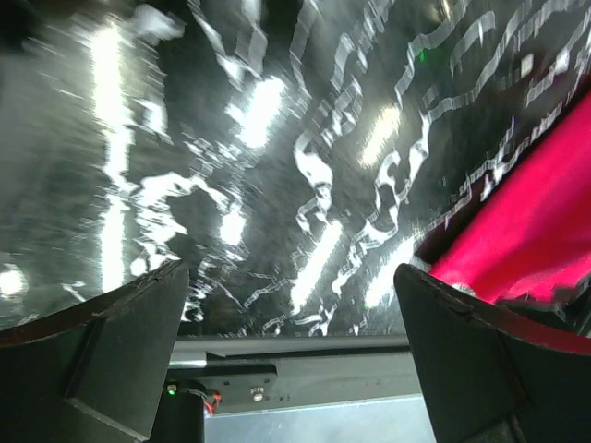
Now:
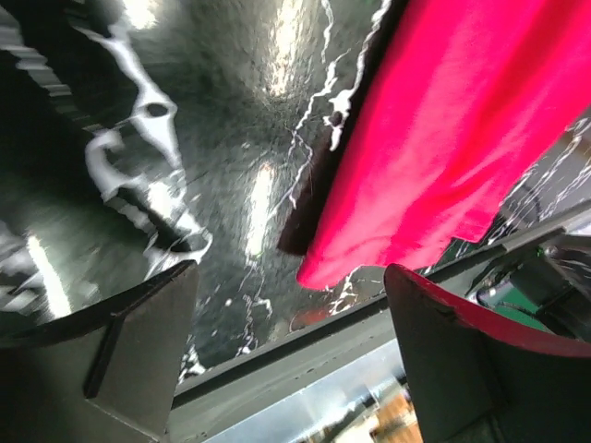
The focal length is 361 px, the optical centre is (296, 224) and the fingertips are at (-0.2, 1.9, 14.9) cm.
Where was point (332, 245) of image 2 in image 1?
[462, 258]
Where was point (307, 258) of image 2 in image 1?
[437, 265]
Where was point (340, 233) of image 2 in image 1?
[469, 251]
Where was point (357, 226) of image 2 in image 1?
[483, 248]
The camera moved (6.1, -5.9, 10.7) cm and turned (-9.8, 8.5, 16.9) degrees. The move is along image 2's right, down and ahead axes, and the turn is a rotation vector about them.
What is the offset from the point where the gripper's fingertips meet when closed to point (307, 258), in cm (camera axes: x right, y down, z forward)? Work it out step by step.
In image 1: (437, 265)
Lens distortion: small
Corrected for the turn = (437, 265) rotated by (9.8, -8.5, -16.9) degrees = (376, 170)
Parallax in y = 170 - 258 = -88 px
Pixels from centre = 170 - 224 = -54 px
Depth = (focal length * move down - pixels from centre * move ahead) / parallax = (361 * (-5.9) - (-54) * 10.7) / (-88) = (-2129.9 - (-577.8)) / (-88) = -1552.1 / (-88) = 17.6 cm
Right of the camera = (x - centre x) * depth / focal length = (307 - 296) * 17.6 / 361 = 0.5 cm
Down from the camera = (y - centre y) * depth / focal length = (258 - 224) * 17.6 / 361 = 1.7 cm
From the fingertips = (right, down, depth) - fingertips = (0.5, 1.7, 17.6) - (-0.2, 1.9, 14.9) = (0.7, -0.2, 2.7) cm
Between the fingers? no
